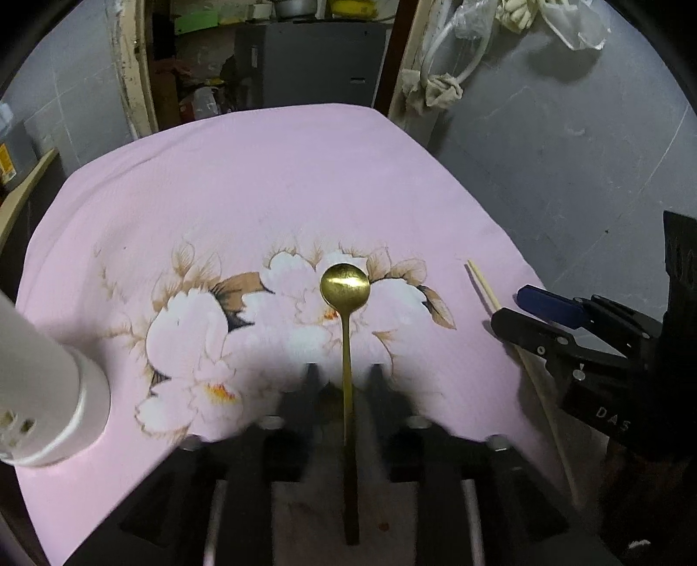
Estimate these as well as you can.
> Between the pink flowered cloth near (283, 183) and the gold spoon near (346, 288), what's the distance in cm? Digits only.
11.0
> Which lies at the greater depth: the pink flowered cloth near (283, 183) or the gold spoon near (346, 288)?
pink flowered cloth
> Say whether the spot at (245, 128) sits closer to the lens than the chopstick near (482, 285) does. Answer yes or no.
No
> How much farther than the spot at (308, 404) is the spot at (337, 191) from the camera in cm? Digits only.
8.8
